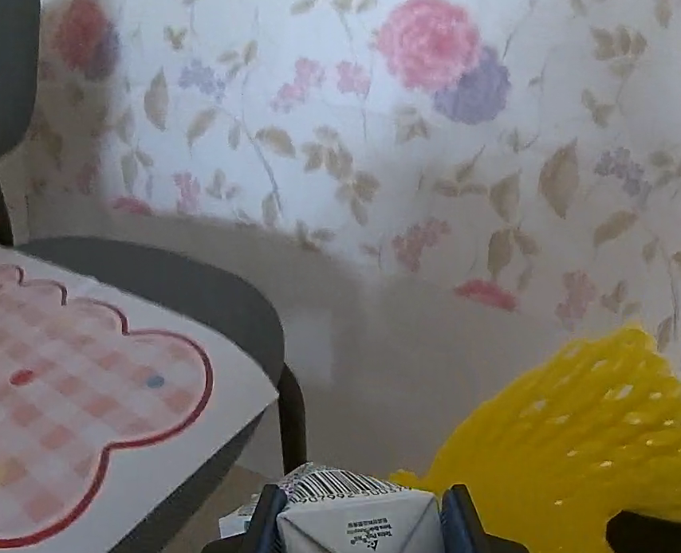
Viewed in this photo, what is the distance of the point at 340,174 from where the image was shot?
563 millimetres

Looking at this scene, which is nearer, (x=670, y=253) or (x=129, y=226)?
(x=670, y=253)

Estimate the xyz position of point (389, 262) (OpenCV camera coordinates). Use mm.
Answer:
(57, -17, 580)

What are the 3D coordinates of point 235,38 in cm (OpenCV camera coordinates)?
(-12.7, -29.6, 54.2)

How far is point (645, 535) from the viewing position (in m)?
0.128

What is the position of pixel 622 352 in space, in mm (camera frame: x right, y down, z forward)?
(94, 22, 143)

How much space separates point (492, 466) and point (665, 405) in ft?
0.220

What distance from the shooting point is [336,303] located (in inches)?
24.52

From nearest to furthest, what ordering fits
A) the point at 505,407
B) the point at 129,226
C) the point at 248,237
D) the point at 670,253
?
the point at 505,407
the point at 670,253
the point at 248,237
the point at 129,226

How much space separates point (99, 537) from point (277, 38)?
531 mm

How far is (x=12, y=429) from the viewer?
19.5cm

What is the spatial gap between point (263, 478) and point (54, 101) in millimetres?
722

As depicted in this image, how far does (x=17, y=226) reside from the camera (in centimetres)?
73.2

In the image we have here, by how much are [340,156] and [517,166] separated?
197 mm

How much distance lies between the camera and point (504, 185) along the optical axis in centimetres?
50.7

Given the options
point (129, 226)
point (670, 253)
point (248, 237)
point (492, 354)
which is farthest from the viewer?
point (129, 226)

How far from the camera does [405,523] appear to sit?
0.103 m

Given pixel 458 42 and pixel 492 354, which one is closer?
pixel 458 42

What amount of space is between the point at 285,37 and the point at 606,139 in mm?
369

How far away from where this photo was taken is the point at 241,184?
23.86 inches

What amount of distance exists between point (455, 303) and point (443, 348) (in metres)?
0.063

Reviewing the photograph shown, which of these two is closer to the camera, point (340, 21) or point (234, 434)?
point (234, 434)

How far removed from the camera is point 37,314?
0.965 feet
